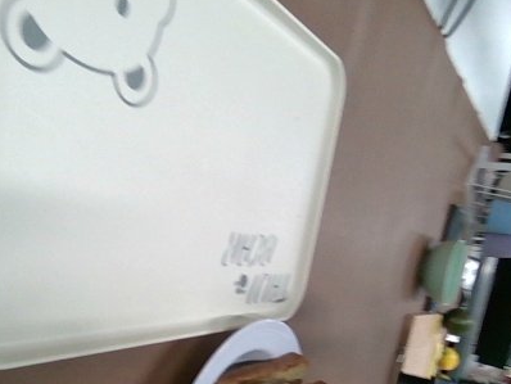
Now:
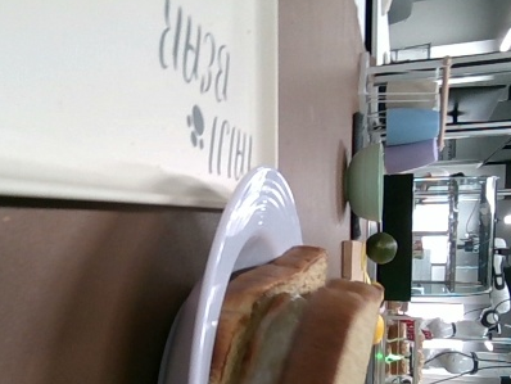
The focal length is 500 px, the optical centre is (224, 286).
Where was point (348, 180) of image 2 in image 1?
[425, 265]
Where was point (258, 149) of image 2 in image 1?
[294, 280]
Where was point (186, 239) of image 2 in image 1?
[222, 340]
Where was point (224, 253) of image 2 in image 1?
[222, 362]
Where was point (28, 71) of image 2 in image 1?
[157, 295]
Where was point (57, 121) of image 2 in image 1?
[164, 308]
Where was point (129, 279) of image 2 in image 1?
[184, 361]
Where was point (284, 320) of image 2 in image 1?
out of view
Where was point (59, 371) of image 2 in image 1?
out of view
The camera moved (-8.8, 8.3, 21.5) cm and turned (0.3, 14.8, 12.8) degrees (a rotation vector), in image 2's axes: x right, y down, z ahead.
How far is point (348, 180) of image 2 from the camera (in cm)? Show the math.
Same point in image 1: (425, 265)
Lens distortion: small
With the camera's turn undone = (425, 265) rotated by (-0.3, -14.8, -12.8) degrees = (279, 241)
Shift in x = 279 - 348 = -69 px
Pixels from centre = 279 - 224 = 55 px
Depth = (focal length · move right - pixels from centre · move ahead) / shift = (500 · (-8.8) - 55 · 21.5) / (-69) = (-4400 - 1182.5) / (-69) = -5582.5 / (-69) = 80.9 cm
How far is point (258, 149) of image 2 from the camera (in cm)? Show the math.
Same point in image 1: (294, 280)
Lens distortion: small
With the camera's turn undone = (294, 280) rotated by (-0.3, -14.8, -12.8) degrees = (162, 282)
Shift in y = 282 - 149 = 133 px
Pixels from centre = 282 - 286 = -4 px
Depth = (focal length · move down - pixels from centre · move ahead) / shift = (500 · 8.3 - (-4) · 21.5) / 133 = (4150 - (-86)) / 133 = 4236 / 133 = 31.8 cm
